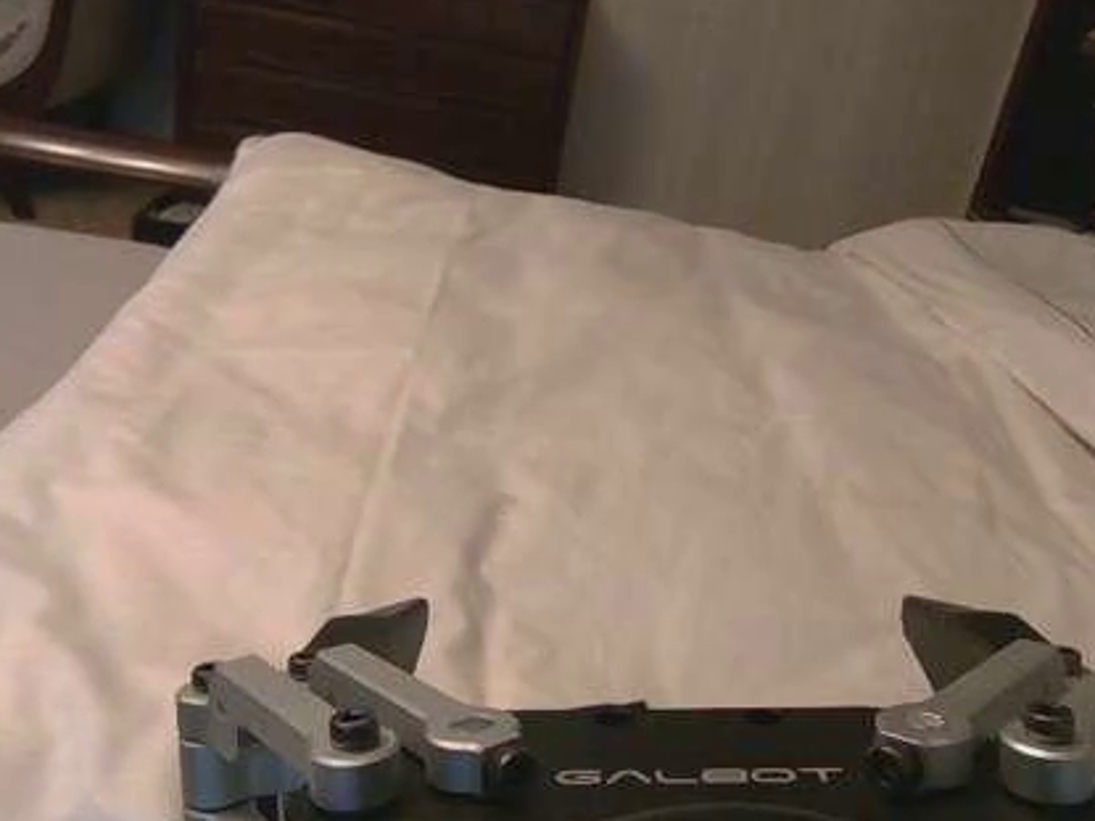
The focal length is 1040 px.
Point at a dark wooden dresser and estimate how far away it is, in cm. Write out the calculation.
Pixel: (415, 51)
Edges: (179, 25), (571, 82)
Apparent span = √((571 − 179)² + (82 − 25)²) = 396 px
Physical span ≈ 112.3 cm
Distance from the camera = focal length × physical span ÷ apparent span = 1040 × 112.3 ÷ 396 = 294.9 cm
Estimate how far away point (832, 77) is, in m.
3.66
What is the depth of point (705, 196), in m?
3.79
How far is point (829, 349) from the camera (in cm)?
127.0
